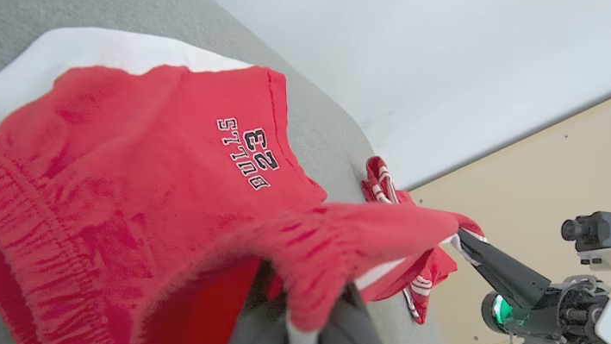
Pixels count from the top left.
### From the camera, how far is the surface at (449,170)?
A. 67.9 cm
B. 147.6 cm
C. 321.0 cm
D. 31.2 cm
B. 147.6 cm

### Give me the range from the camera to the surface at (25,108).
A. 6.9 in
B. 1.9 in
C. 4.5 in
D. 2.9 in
A. 6.9 in

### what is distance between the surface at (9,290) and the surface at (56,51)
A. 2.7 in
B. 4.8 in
B. 4.8 in

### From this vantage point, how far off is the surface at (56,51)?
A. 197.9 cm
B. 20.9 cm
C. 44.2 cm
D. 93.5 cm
B. 20.9 cm

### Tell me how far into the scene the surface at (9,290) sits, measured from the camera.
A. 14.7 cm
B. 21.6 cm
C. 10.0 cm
A. 14.7 cm

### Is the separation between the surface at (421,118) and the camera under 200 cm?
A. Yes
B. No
A. Yes

